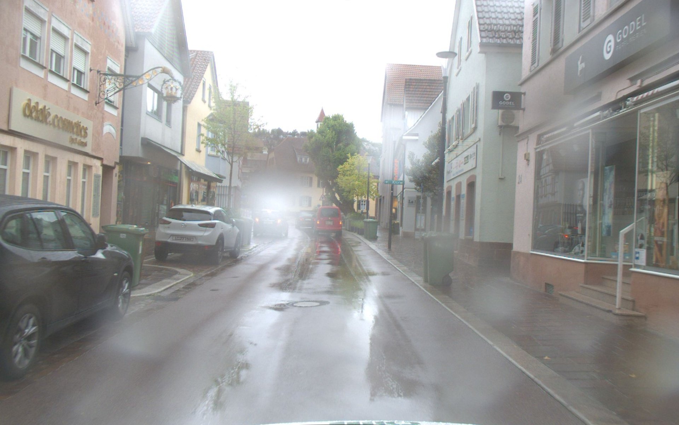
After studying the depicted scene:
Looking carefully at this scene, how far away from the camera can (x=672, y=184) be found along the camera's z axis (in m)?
7.93

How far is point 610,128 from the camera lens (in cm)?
964

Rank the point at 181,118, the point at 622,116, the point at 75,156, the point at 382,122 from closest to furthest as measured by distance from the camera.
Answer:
the point at 622,116
the point at 75,156
the point at 181,118
the point at 382,122

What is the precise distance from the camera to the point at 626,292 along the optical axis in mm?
8343

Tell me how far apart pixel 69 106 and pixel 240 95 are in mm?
8319

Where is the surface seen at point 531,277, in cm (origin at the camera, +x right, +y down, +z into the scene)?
(411, 144, 1259)

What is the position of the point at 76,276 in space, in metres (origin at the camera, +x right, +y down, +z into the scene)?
(-2.85, 0.68, 6.08)

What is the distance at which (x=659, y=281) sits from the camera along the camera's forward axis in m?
7.45

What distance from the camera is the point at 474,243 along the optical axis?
1845 cm

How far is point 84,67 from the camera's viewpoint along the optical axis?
18.4m

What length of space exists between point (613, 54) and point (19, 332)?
28.2 ft

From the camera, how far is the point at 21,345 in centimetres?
499

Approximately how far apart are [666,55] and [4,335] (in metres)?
8.21

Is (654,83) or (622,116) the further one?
(622,116)

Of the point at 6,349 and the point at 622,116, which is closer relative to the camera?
the point at 6,349

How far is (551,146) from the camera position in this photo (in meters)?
12.0

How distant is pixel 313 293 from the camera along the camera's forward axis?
1083 cm

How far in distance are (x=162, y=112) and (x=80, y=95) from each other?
758cm

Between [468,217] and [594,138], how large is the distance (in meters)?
9.79

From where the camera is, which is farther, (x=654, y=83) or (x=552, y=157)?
(x=552, y=157)

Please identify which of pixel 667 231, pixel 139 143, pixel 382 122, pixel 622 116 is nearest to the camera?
pixel 622 116

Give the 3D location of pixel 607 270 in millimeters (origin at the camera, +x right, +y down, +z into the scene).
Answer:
(4376, 971, 9541)

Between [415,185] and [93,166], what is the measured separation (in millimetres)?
22637
